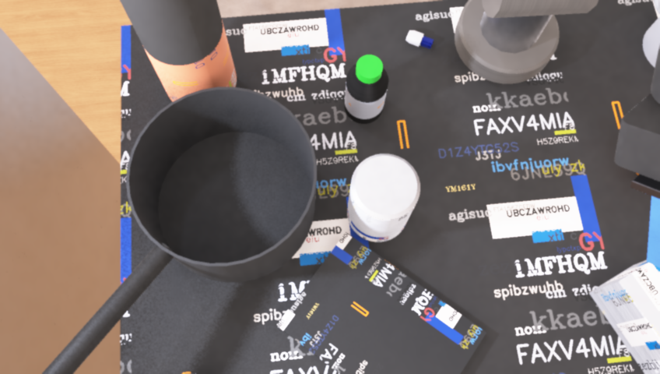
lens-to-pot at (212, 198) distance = 76.3 centimeters
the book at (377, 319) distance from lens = 71.4 centimeters
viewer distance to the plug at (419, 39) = 82.8 centimeters
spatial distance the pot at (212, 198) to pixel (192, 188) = 2.8 centimeters
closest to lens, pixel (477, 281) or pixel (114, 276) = Pixel (477, 281)
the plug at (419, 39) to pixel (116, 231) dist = 76.1 centimeters
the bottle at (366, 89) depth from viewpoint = 72.5 centimeters
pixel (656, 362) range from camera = 67.4 centimeters
